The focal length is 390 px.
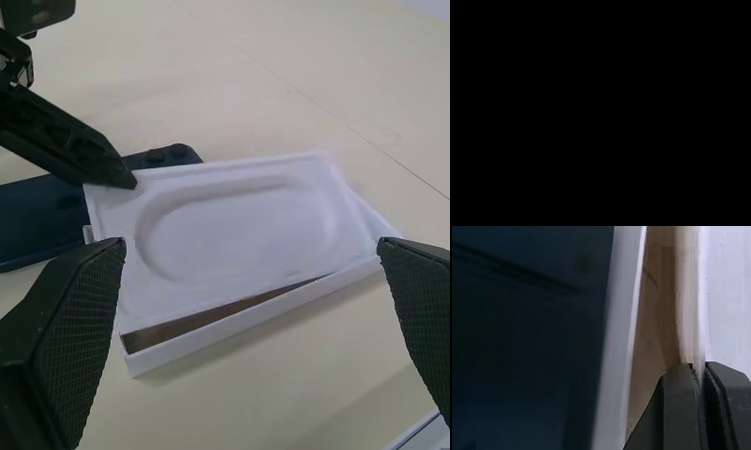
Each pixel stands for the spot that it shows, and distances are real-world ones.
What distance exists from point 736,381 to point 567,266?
71mm

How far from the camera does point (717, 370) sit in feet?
0.273

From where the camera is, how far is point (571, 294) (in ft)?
0.415

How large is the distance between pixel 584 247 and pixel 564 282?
0.048ft

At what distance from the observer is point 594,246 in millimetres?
134

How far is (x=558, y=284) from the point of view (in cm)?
12.5

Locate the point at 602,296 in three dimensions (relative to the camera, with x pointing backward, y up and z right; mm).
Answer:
(-131, 14, 1)

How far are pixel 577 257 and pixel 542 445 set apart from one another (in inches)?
2.37

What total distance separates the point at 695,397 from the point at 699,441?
11mm

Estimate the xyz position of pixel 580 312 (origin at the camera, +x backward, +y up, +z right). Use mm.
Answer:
(-127, 8, -6)

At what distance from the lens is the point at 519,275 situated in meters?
0.119

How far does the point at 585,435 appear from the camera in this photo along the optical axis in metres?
0.122

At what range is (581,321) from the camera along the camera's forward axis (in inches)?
4.99

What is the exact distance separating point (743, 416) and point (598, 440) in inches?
2.54

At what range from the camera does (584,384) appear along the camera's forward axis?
0.405ft

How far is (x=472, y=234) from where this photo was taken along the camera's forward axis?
0.113 m

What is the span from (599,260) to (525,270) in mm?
26

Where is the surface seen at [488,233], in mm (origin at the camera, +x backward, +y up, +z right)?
(-116, 30, -32)
